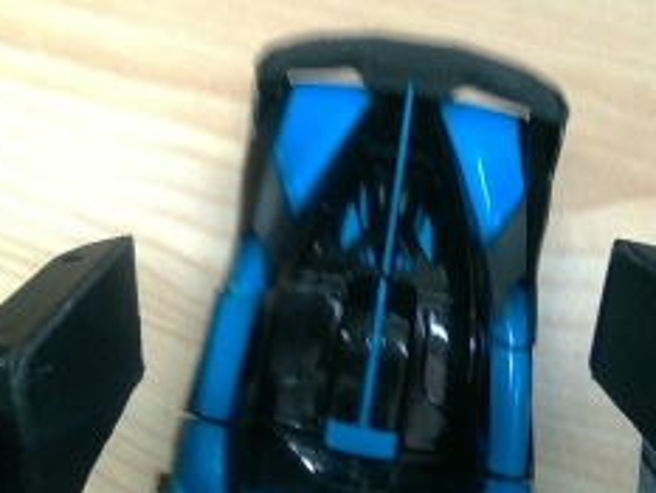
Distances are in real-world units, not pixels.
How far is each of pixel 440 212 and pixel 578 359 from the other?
0.05 metres

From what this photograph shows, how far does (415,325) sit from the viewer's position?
11.3 centimetres

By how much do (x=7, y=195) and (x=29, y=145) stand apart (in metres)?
0.02

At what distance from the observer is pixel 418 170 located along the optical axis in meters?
0.13

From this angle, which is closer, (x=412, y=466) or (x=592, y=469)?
(x=412, y=466)

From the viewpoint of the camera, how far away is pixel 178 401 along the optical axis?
13.4 centimetres

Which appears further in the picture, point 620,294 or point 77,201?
point 77,201

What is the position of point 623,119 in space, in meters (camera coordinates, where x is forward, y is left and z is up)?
(0.173, -0.082, 0.035)

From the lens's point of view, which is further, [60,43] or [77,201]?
[60,43]

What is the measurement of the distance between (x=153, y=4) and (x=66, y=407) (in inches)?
5.78

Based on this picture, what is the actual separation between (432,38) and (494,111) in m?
0.06

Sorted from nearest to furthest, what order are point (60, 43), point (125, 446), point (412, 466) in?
point (412, 466) → point (125, 446) → point (60, 43)

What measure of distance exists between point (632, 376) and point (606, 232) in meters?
0.07

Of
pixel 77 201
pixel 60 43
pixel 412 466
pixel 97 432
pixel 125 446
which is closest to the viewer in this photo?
pixel 97 432

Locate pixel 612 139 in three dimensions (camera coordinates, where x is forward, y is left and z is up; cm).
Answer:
(17.0, -7.8, 2.9)

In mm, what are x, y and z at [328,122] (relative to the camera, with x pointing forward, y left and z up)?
(132, 0, 27)

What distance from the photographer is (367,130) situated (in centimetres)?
13.1

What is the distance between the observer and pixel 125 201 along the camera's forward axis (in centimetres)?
15.5

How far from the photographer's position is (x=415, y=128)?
131 millimetres

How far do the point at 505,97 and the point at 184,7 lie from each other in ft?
0.34

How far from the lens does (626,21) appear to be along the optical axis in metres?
0.19

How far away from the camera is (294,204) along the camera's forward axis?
0.12 m

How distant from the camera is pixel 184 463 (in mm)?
104
